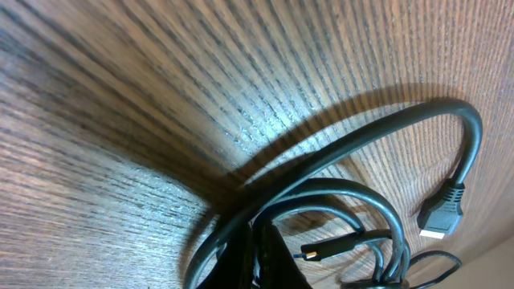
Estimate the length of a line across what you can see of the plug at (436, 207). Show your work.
Physical size ≈ 2.8 cm
Edge pixels: (423, 202), (462, 217)
Size in pixels = √((462 − 423)² + (217 − 202)²) = 42 px
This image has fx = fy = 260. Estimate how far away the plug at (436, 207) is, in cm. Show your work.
Depth = focal length × physical size / size in pixels = 260 × 2.8 / 42 = 17.3 cm
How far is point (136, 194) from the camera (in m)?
0.068
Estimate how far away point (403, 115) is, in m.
0.089
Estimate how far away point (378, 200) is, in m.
0.109
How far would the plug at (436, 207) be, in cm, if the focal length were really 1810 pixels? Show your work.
Depth = focal length × physical size / size in pixels = 1810 × 2.8 / 42 = 120.7 cm
